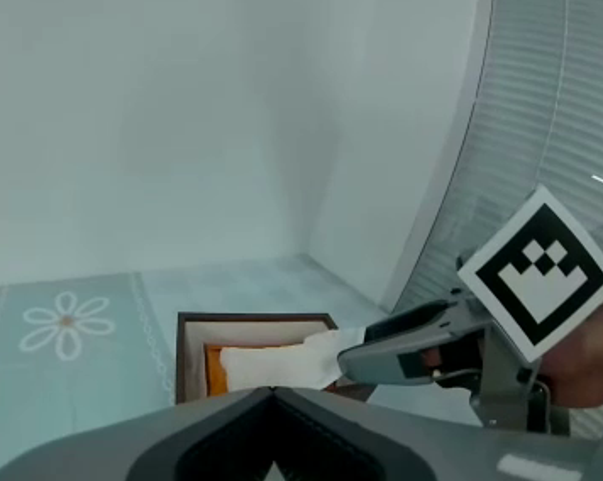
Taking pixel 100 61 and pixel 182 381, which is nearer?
pixel 182 381

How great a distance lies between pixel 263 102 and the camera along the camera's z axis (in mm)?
501

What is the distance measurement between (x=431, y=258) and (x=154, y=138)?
0.60m

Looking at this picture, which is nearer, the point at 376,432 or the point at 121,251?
the point at 376,432

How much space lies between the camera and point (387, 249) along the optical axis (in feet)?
1.96

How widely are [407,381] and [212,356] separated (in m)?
0.19

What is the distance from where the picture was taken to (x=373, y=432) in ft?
0.20

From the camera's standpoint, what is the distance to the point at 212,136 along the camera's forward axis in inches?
18.28

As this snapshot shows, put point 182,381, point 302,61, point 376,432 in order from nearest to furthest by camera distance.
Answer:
point 376,432
point 182,381
point 302,61

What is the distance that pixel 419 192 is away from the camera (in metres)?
0.54

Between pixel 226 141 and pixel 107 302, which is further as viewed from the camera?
pixel 226 141

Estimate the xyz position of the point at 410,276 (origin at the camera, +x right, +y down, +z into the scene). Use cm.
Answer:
(25.2, 8.0, 56.6)

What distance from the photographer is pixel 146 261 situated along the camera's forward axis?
46.9cm

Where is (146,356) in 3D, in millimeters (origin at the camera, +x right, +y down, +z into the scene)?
(-212, 157, 291)

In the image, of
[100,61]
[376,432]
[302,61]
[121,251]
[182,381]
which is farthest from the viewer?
[302,61]

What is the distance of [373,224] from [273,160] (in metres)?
0.28

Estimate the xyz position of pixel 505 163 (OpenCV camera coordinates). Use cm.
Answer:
(39.4, -15.6, 42.6)

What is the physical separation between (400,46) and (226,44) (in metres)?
0.41

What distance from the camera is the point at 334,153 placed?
679mm

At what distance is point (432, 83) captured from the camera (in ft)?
1.63

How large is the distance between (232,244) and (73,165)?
367 mm

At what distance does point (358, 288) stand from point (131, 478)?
25.65 inches

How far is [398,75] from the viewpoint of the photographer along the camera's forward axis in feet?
1.79
